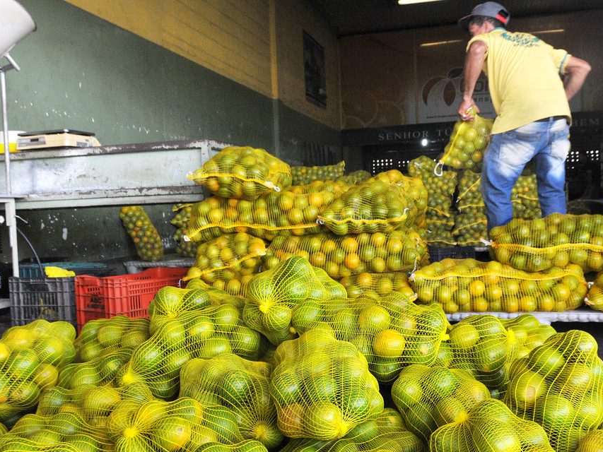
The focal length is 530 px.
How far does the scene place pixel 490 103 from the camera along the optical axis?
14340 mm

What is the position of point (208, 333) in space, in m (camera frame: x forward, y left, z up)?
(1.98, 0.34, -0.40)

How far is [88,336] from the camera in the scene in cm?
237

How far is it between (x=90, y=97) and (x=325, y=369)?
19.8ft

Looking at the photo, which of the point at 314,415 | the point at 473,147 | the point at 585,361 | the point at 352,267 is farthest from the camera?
the point at 473,147

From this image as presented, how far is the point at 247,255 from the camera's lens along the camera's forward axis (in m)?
4.03

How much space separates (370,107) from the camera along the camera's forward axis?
52.9 feet

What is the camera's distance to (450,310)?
3791 millimetres

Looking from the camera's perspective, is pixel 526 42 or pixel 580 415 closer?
pixel 580 415

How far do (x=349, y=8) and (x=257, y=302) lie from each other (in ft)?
45.4

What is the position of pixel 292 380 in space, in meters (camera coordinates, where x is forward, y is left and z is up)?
(1.44, 0.02, -0.42)

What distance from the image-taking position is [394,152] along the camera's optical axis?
15353 mm

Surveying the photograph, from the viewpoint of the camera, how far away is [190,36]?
8.65 meters

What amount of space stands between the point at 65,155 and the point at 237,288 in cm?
184

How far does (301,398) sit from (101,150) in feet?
11.5

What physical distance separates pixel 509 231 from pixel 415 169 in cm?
446

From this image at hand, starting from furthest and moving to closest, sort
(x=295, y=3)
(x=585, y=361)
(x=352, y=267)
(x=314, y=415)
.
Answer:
(x=295, y=3)
(x=352, y=267)
(x=585, y=361)
(x=314, y=415)

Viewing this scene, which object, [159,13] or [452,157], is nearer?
[452,157]

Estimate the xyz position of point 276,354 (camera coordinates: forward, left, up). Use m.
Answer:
(1.72, 0.08, -0.41)

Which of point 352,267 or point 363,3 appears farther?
point 363,3

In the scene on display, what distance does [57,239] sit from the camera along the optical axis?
649 cm

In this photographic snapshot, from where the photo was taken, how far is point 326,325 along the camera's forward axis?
1.83m

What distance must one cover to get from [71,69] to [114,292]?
3622mm
